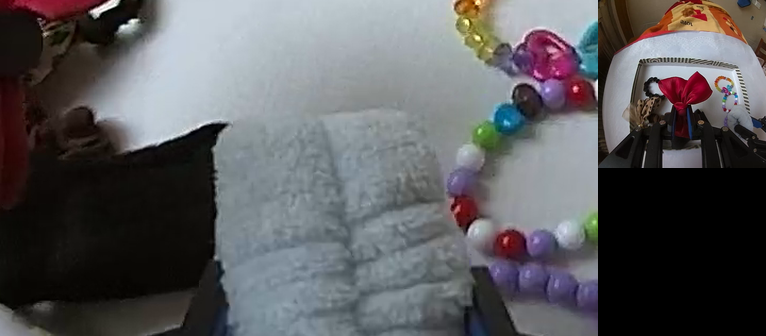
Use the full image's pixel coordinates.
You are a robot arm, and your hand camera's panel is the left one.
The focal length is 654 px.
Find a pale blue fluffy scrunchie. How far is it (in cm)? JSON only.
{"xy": [342, 239], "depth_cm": 11.0}
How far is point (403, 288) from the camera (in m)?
0.105
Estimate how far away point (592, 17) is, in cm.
22.2
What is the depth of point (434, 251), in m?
0.111
